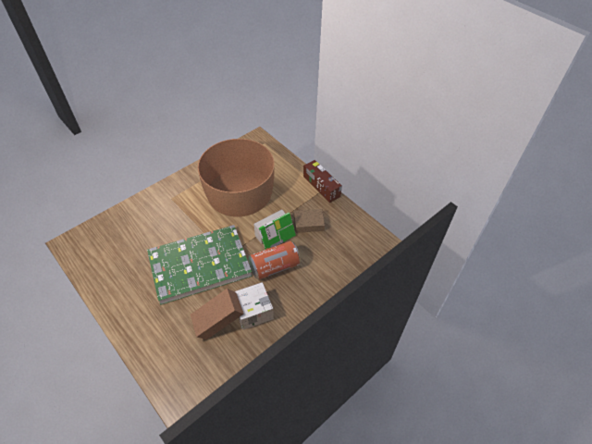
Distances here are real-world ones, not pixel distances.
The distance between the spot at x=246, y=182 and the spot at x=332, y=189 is 268 mm.
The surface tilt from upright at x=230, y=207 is 6°.
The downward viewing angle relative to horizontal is 52°.
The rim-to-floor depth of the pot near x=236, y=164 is 112 mm.
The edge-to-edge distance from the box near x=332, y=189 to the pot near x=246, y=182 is 97 mm.
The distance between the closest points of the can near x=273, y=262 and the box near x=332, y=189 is 202 mm.
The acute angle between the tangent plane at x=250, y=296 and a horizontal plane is 0°.
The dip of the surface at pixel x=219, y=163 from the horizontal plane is 84°.
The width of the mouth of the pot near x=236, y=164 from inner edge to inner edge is 208 mm.
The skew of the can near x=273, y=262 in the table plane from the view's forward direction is 65°.
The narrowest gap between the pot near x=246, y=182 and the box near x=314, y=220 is 86 mm.
